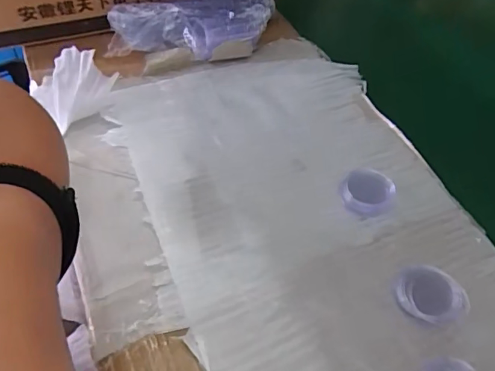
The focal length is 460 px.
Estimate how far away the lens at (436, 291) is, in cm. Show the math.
Endpoints: (395, 294), (466, 294)
Real size ≈ 5.6 cm
Apparent size = 466 - 395 = 71 px
Distance from the camera = focal length · real size / apparent size = 460 · 5.6 / 71 = 36.3 cm
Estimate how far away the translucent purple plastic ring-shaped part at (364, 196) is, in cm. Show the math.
Endpoints: (340, 192), (396, 192)
Real size ≈ 5.2 cm
Apparent size = 396 - 340 = 56 px
Distance from the camera = focal length · real size / apparent size = 460 · 5.2 / 56 = 42.7 cm
